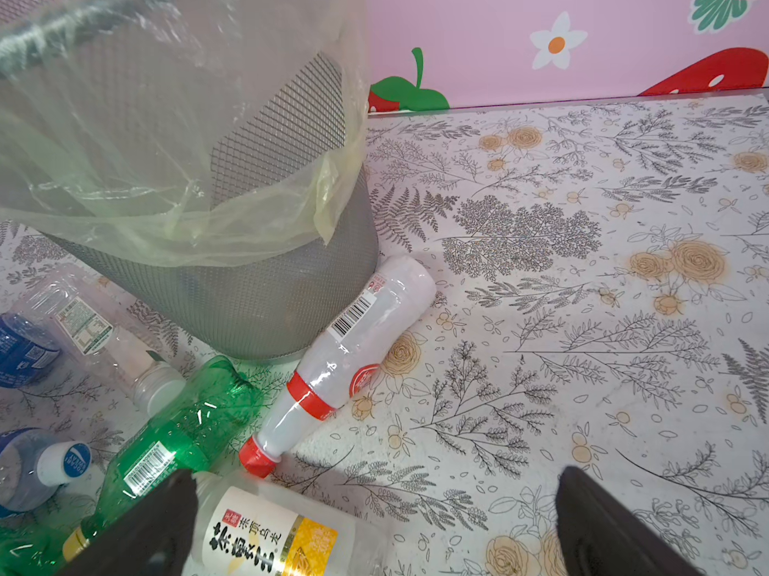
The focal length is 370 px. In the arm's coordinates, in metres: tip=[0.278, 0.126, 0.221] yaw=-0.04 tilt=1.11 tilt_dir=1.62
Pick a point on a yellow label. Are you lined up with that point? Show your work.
Yellow label: pixel (277, 553)
Where the gripper would land if it went straight down: (426, 543)
Gap right in the picture ≈ -0.087 m
Gap up in the picture ≈ -0.005 m
Picture right, in the arm's axes = (cos(yaw), sin(yaw)) = (cos(-0.04), sin(-0.04)) = (0.999, -0.040)
Picture up, in the arm's axes = (-sin(yaw), cos(yaw)) = (0.040, 0.999)
Move = gap right × picture right + gap up × picture up = -0.087 × (0.999, -0.040) + (-0.005) × (0.040, 0.999) = (-0.087, -0.002) m
Goal = tip + move = (0.278, 0.126) + (-0.087, -0.002) = (0.191, 0.124) m
Length of the move = √((-0.087)² + (-0.002)²) = 0.087 m
Lined up (within 0.02 m)? 0.087 ≥ 0.02, so no
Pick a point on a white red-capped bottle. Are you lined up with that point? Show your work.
White red-capped bottle: pixel (352, 353)
Where the gripper would land if it went straight down: (426, 543)
Gap right in the picture ≈ -0.046 m
Gap up in the picture ≈ 0.116 m
Picture right, in the arm's axes = (cos(yaw), sin(yaw)) = (cos(-0.04), sin(-0.04)) = (0.999, -0.040)
Picture up, in the arm's axes = (-sin(yaw), cos(yaw)) = (0.040, 0.999)
Move = gap right × picture right + gap up × picture up = -0.046 × (0.999, -0.040) + 0.116 × (0.040, 0.999) = (-0.041, 0.118) m
Goal = tip + move = (0.278, 0.126) + (-0.041, 0.118) = (0.237, 0.244) m
Length of the move = √((-0.041)² + 0.118²) = 0.125 m
Lined up (within 0.02 m)? 0.125 ≥ 0.02, so no
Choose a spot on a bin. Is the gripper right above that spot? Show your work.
Bin: pixel (254, 301)
Where the gripper would land if it went straight down: (426, 543)
Gap right in the picture ≈ -0.103 m
Gap up in the picture ≈ 0.130 m
Picture right, in the arm's axes = (cos(yaw), sin(yaw)) = (cos(-0.04), sin(-0.04)) = (0.999, -0.040)
Picture up, in the arm's axes = (-sin(yaw), cos(yaw)) = (0.040, 0.999)
Move = gap right × picture right + gap up × picture up = -0.103 × (0.999, -0.040) + 0.130 × (0.040, 0.999) = (-0.098, 0.134) m
Goal = tip + move = (0.278, 0.126) + (-0.098, 0.134) = (0.180, 0.260) m
Length of the move = √((-0.098)² + 0.134²) = 0.166 m
Lined up (within 0.02 m)? 0.166 ≥ 0.02, so no
